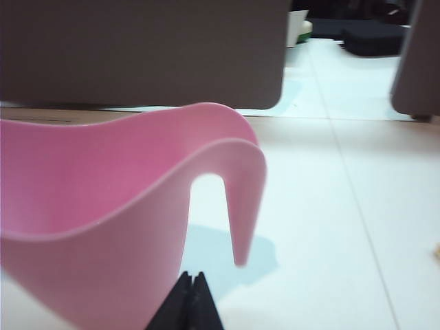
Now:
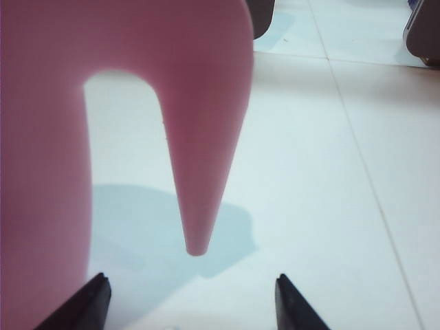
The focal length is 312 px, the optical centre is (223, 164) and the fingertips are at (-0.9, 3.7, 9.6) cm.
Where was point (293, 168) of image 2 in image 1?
[304, 208]
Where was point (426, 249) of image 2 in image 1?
[399, 261]
